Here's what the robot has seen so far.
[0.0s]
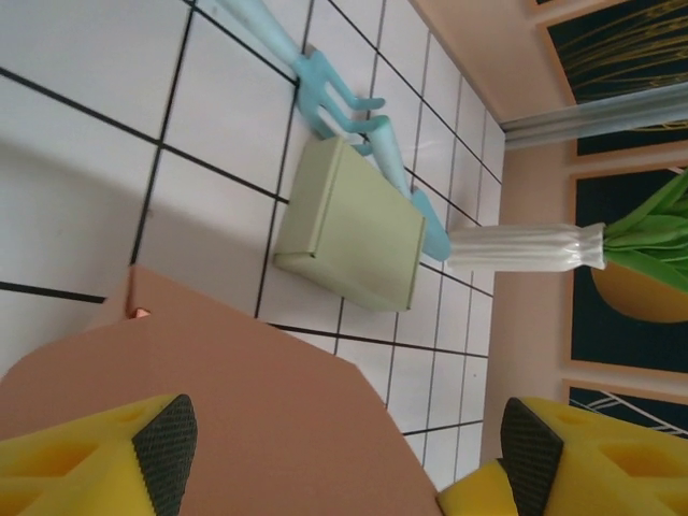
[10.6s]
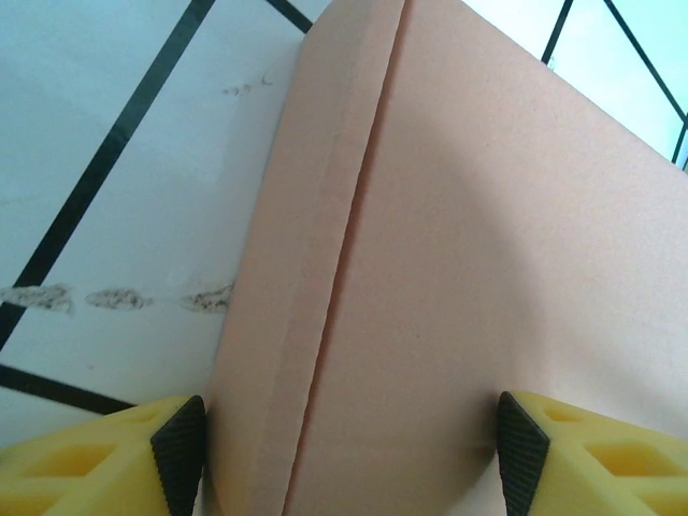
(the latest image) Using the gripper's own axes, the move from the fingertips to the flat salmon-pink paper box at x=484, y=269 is 3 cm right, 3 cm up and 1 cm forward.
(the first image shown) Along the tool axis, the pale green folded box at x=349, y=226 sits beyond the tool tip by 25 cm.
